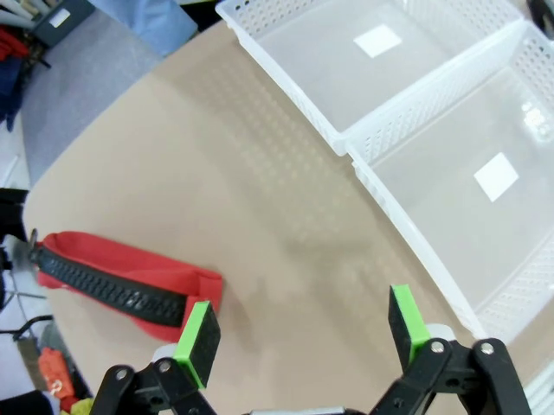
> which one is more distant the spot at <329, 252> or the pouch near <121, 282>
My answer is the spot at <329, 252>.
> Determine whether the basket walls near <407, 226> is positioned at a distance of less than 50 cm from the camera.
yes
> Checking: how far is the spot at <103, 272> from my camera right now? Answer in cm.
Maybe 23.0 cm.
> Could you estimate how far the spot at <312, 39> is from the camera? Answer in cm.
Estimated at 33.9 cm.
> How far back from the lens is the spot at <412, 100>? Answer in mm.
It's about 240 mm away.
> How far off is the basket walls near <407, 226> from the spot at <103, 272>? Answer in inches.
About 9.6 in, straight-line.
